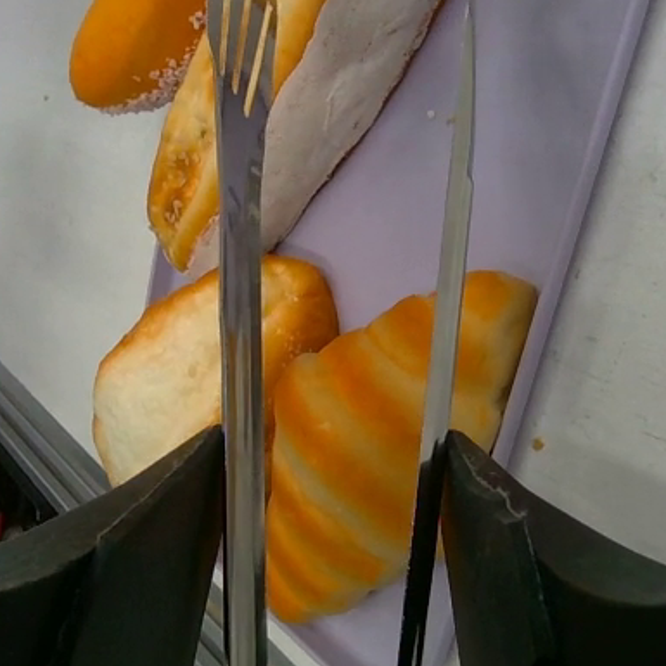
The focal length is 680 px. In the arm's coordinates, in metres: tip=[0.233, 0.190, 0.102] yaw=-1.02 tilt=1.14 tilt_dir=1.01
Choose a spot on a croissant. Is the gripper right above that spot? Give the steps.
Croissant: at (362, 464)
Going straight down, the gripper lands at: (537, 436)
Gap right in the picture ≈ -0.031 m
Gap up in the picture ≈ -0.008 m
Picture right, in the arm's axes = (cos(yaw), sin(yaw)) = (cos(-1.02), sin(-1.02)) = (0.523, -0.852)
Picture up, in the arm's axes = (-sin(yaw), cos(yaw)) = (0.852, 0.523)
Move = gap right · picture right + gap up · picture up = -0.031 · (0.523, -0.852) + (-0.008) · (0.852, 0.523) = (-0.023, 0.022) m
Target = tip + move = (0.233, 0.190) + (-0.023, 0.022) = (0.210, 0.212) m
Length of the move = √((-0.023)² + 0.022²) = 0.032 m
Lined up (within 0.02 m)? 0.032 ≥ 0.02, so no
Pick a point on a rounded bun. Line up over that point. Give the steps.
Rounded bun: at (198, 377)
Going straight down, the gripper lands at: (537, 436)
Gap right in the picture ≈ -0.108 m
Gap up in the picture ≈ 0.019 m
Picture right, in the arm's axes = (cos(yaw), sin(yaw)) = (cos(-1.02), sin(-1.02)) = (0.523, -0.852)
Picture up, in the arm's axes = (-sin(yaw), cos(yaw)) = (0.852, 0.523)
Move = gap right · picture right + gap up · picture up = -0.108 · (0.523, -0.852) + 0.019 · (0.852, 0.523) = (-0.040, 0.102) m
Target = tip + move = (0.233, 0.190) + (-0.040, 0.102) = (0.193, 0.292) m
Length of the move = √((-0.040)² + 0.102²) = 0.110 m
Lined up already (within 0.02 m)? 0.110 ≥ 0.02, so no
